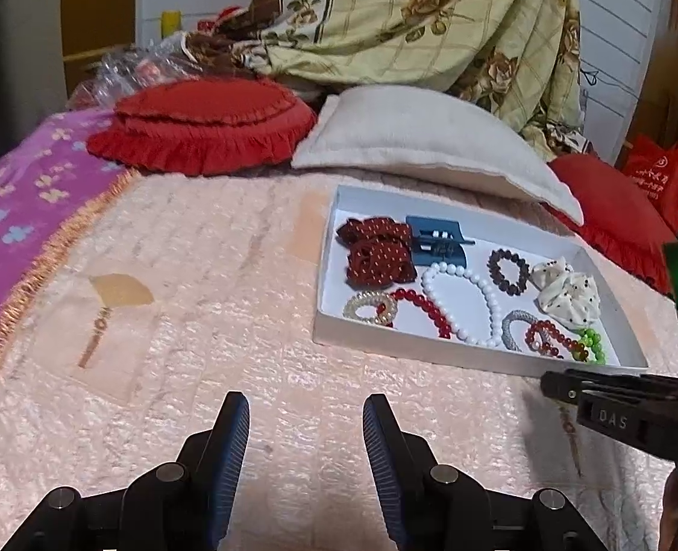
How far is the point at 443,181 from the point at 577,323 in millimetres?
275

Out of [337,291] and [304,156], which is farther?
[304,156]

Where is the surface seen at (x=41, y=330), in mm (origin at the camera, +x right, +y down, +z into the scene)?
(-240, 38, 228)

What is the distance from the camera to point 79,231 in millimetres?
336

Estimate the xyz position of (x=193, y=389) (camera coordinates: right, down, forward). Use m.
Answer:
(-0.094, 0.073, 0.220)

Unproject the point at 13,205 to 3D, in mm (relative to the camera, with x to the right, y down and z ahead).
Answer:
(-450, -117, 367)

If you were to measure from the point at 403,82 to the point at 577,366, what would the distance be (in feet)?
2.458

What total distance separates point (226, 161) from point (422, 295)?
11.53 inches

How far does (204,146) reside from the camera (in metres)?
0.438

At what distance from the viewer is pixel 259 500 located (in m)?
0.173

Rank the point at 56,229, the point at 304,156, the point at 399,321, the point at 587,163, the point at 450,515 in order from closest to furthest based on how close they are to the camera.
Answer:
the point at 450,515 → the point at 399,321 → the point at 56,229 → the point at 304,156 → the point at 587,163

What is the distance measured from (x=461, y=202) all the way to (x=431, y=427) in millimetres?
366

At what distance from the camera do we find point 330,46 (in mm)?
847

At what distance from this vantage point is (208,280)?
30.2cm

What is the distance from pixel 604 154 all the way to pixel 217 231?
1.450 metres

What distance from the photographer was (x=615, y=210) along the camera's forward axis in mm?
514

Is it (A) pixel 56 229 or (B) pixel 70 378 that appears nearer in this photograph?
(B) pixel 70 378

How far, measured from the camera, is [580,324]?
0.320 metres

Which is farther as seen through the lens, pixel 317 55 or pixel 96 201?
pixel 317 55

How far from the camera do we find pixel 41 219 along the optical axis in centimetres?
34.9

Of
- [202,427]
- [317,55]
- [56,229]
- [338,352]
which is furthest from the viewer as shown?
[317,55]

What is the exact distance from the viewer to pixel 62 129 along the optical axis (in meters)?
0.535

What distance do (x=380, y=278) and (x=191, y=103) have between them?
0.378 metres
